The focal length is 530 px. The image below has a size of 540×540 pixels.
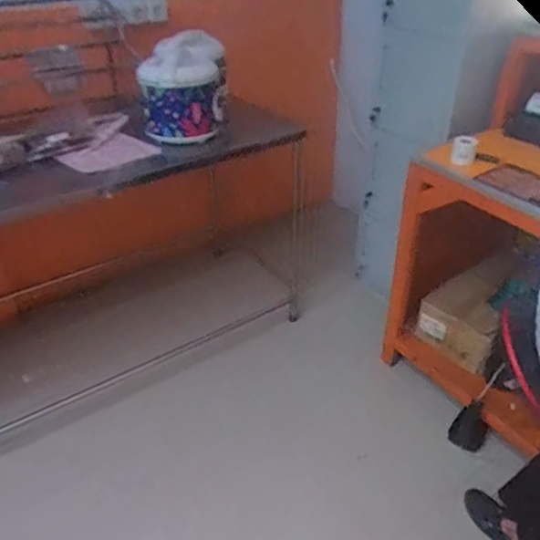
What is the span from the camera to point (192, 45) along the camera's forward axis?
1.894 m

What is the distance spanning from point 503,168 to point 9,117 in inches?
61.95

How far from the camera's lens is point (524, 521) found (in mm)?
1568

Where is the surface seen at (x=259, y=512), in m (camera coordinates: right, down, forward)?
(-0.046, 1.059, 2.338)

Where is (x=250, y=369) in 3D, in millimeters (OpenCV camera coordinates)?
(-90, 458, 2452)

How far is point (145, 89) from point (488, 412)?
62.20 inches

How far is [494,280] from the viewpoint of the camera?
1921 millimetres

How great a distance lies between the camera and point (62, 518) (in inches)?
84.73

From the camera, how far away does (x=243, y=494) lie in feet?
7.846

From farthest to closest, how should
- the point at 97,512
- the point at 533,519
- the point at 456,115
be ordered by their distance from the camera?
the point at 97,512 > the point at 456,115 > the point at 533,519

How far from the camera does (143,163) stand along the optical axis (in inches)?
67.87

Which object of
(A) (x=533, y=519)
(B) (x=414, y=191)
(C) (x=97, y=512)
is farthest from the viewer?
(C) (x=97, y=512)

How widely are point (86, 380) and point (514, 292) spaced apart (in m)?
1.719

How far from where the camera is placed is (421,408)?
6.801 feet

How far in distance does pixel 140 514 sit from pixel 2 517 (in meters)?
0.557

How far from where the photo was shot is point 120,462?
90.79 inches

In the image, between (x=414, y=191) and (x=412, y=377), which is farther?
(x=412, y=377)

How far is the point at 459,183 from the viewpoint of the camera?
1732mm

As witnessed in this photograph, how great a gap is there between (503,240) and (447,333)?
404 mm

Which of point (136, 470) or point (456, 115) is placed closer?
point (456, 115)

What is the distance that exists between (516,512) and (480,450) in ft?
0.882

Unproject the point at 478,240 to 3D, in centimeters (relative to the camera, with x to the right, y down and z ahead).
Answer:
(73.2, -10.4, 187.8)

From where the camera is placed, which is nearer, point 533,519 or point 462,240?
point 533,519
